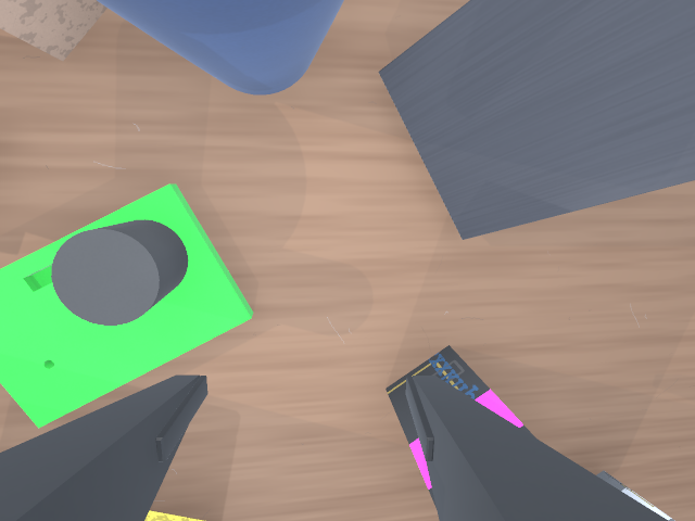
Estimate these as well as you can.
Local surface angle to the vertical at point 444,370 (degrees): 0
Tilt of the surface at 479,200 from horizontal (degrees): 49
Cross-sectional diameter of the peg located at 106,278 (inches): 1.3
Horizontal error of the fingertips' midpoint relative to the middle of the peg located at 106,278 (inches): 2.8
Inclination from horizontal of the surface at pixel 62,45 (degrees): 90
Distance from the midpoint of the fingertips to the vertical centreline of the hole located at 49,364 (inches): 4.4
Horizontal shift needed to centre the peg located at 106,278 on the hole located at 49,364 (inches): 2.5
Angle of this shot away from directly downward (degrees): 14
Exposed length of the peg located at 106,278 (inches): 1.3
